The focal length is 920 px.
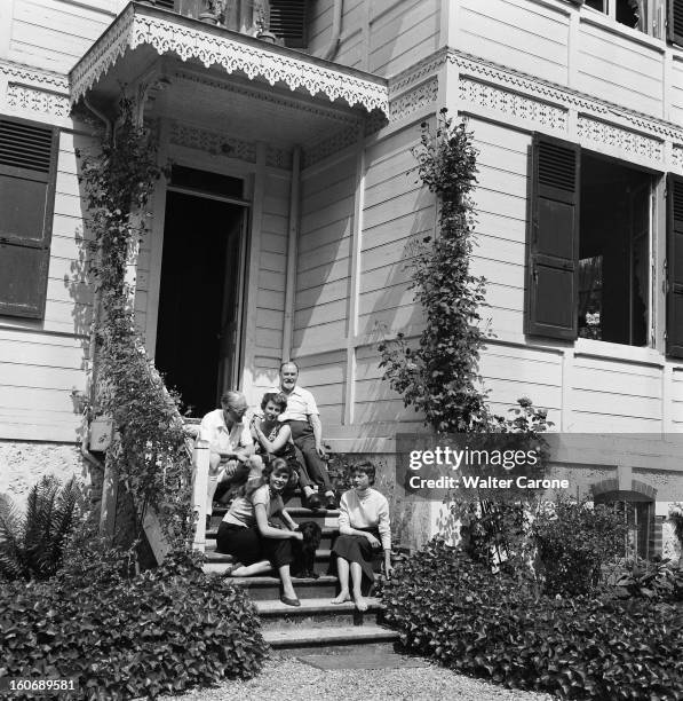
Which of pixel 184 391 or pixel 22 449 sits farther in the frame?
pixel 184 391

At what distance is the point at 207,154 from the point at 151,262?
1.46 meters

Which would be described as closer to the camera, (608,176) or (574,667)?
(574,667)

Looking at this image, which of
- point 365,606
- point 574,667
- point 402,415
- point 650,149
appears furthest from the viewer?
point 650,149

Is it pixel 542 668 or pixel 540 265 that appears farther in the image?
pixel 540 265

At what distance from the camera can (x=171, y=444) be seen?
288 inches

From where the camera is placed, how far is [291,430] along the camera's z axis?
866 cm

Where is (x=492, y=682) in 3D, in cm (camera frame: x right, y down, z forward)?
(102, 224, 624)

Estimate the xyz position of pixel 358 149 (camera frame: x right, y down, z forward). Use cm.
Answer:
(19, -218, 1000)

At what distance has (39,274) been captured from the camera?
907cm

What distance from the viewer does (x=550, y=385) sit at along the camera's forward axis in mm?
9320

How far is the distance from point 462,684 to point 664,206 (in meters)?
6.50

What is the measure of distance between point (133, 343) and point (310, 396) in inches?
70.0

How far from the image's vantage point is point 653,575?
7.38 metres

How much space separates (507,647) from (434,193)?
4323 mm

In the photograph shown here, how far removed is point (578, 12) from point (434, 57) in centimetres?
209

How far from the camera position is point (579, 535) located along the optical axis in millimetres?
8219

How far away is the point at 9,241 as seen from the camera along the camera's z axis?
352 inches

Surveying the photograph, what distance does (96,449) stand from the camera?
356 inches

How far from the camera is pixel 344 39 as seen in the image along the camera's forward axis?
1062 centimetres

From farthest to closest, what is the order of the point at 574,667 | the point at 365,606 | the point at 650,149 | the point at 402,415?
the point at 650,149, the point at 402,415, the point at 365,606, the point at 574,667

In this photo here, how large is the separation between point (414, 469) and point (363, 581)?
1.28m

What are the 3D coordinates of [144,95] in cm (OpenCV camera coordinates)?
(-190, -245, 888)
